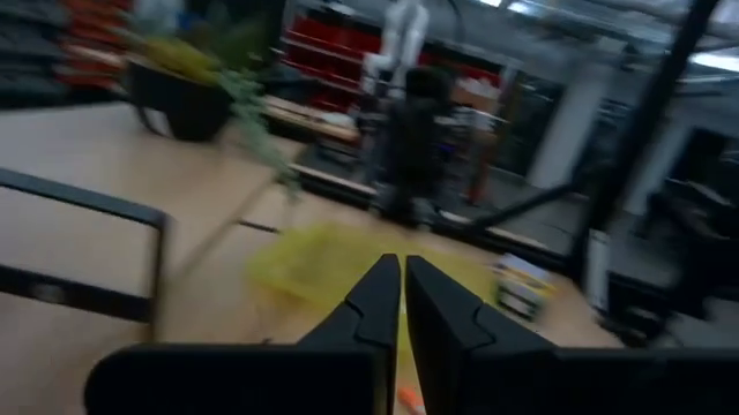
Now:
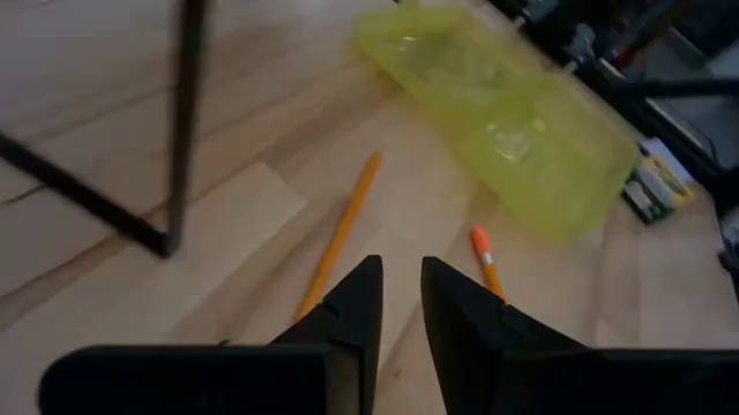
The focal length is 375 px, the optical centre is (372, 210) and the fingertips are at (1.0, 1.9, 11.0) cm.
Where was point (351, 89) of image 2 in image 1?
[262, 312]
